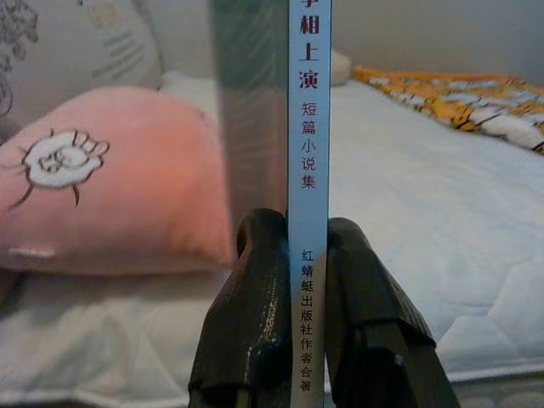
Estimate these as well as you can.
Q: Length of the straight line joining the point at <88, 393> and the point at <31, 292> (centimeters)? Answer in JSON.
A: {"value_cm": 11.5}
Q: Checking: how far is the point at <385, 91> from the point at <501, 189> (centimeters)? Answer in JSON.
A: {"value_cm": 67.8}
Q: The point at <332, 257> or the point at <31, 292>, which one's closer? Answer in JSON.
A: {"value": "point at <332, 257>"}
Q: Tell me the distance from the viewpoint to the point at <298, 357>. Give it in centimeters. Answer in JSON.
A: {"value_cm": 8.6}
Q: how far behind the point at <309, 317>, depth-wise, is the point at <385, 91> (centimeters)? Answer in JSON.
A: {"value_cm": 108.8}
